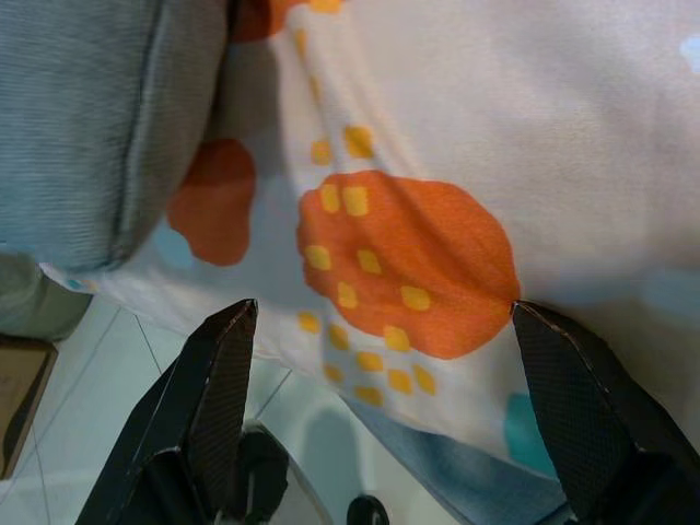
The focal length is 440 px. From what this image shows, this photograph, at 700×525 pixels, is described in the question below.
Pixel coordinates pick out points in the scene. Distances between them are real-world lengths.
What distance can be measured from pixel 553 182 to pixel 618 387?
41mm

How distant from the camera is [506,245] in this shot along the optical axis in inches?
4.07

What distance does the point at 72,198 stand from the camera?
0.331 ft

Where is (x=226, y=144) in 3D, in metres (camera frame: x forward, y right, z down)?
(0.160, -0.044, -0.040)

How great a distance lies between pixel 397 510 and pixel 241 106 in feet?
2.196

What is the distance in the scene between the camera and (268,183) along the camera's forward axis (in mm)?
154

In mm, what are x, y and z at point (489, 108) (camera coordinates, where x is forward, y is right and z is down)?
(94, 30, -31)

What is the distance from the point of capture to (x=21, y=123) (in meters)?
0.096

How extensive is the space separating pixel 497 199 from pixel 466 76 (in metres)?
0.028

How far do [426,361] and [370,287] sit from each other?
0.028 meters

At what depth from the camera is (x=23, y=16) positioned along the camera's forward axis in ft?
0.305

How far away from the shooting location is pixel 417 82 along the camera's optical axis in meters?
0.103

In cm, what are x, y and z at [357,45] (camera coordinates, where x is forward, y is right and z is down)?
(11.2, 0.2, -5.3)

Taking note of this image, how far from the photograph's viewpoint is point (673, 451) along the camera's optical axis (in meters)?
0.066

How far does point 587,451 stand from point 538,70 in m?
0.071

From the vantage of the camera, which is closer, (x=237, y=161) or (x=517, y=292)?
(x=517, y=292)

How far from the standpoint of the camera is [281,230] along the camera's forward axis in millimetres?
158

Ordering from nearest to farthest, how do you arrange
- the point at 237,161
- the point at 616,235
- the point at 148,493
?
1. the point at 148,493
2. the point at 616,235
3. the point at 237,161

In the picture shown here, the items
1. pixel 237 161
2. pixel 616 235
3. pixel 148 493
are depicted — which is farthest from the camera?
pixel 237 161

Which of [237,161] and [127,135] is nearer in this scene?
[127,135]

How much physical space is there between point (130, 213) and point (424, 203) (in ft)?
0.239

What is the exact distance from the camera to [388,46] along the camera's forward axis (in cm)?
10.6
